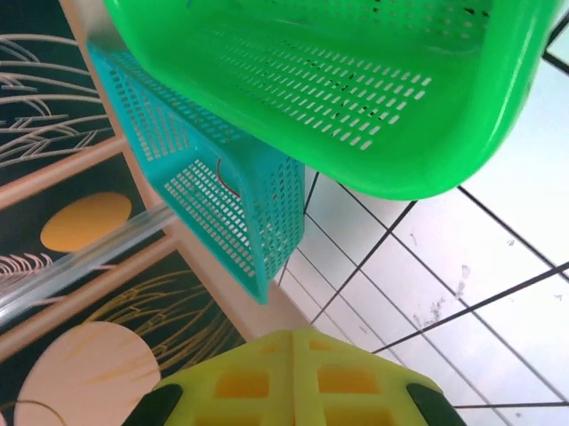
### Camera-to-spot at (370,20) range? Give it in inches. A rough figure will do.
Approximately 9 inches.

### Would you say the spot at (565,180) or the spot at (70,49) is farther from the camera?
The spot at (70,49).

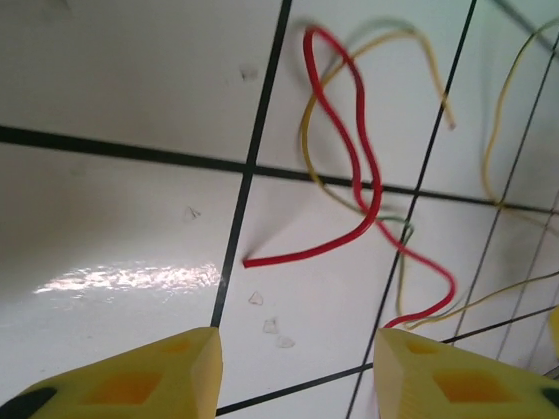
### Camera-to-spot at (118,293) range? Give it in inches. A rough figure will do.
Approximately 5 inches.

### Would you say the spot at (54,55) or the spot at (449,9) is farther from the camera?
The spot at (449,9).

